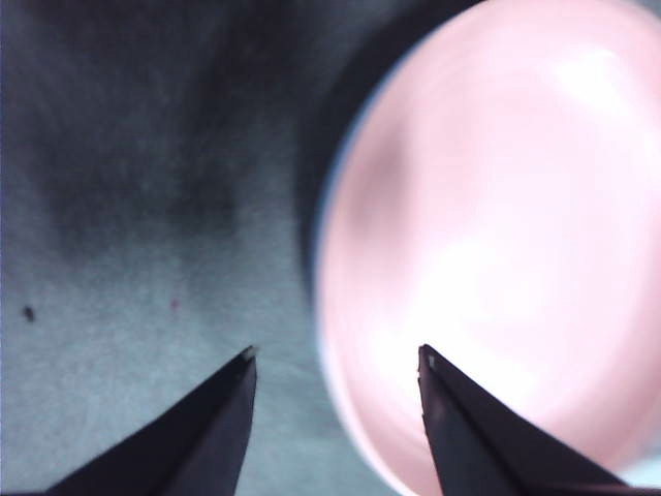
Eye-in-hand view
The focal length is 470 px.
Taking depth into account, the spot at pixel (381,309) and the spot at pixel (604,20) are 14.0 cm apart.
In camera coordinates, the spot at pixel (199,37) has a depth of 15.4 cm.
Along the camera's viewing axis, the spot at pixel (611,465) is 20.8 cm out.
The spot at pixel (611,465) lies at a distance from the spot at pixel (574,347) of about 5.3 cm.
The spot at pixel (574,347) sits 21.6 cm from the camera.
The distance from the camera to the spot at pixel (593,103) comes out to 20.4 cm.
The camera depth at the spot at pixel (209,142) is 16.0 cm.
